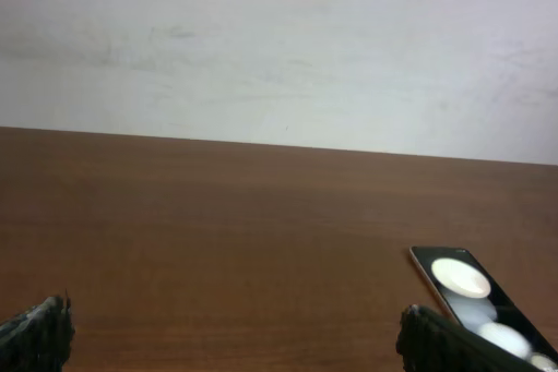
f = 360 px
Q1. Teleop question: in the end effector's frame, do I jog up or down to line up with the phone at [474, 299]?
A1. You'd move down.

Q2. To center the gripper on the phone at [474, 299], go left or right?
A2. right

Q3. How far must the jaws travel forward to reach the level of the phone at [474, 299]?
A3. 194 mm in the pointing direction.

